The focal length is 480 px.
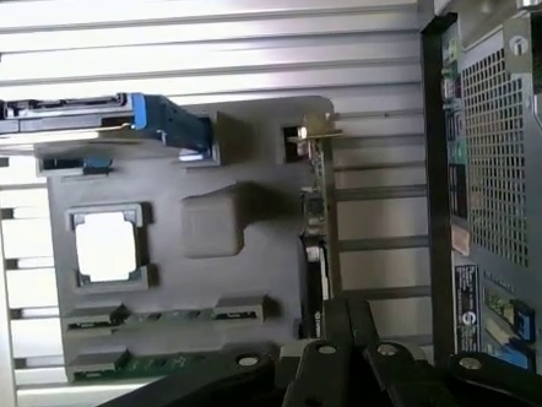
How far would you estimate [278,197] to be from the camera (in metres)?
0.366

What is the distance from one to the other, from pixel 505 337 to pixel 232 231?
171mm

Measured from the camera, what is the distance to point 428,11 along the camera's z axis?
0.315m

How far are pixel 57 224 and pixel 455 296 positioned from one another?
30.7 centimetres

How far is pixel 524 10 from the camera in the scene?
8.10 inches

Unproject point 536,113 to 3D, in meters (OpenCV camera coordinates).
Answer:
(0.120, -0.041, 0.208)

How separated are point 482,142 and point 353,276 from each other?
0.500 ft

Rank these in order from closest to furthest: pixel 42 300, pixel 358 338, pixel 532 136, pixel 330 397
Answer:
1. pixel 330 397
2. pixel 358 338
3. pixel 532 136
4. pixel 42 300

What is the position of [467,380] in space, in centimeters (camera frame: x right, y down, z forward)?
(4.0, 3.6, 9.7)

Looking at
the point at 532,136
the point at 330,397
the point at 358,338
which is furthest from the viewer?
the point at 532,136

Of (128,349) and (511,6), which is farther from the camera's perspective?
(128,349)

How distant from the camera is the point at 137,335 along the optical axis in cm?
38.5

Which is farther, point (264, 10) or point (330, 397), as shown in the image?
point (264, 10)

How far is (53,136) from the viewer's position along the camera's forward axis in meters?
0.225

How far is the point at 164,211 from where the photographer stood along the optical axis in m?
0.374

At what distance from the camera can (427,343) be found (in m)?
0.379

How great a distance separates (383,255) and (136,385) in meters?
0.220

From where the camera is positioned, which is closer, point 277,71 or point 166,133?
point 166,133

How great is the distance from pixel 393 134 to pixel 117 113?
0.726 ft

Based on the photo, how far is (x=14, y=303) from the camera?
39.8 cm

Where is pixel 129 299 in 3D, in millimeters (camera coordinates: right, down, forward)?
(-108, 73, 382)

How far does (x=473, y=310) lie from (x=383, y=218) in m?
0.097

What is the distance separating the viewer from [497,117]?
251mm
